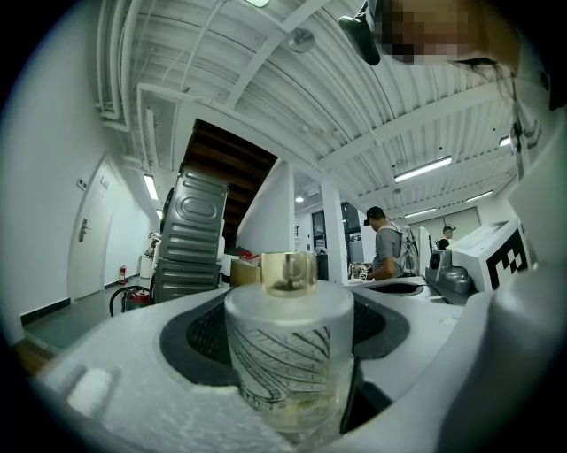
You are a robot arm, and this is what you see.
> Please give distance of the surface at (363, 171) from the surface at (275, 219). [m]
~2.01 m
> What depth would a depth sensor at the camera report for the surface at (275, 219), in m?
~1.85 m
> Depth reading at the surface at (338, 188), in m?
~2.49 m
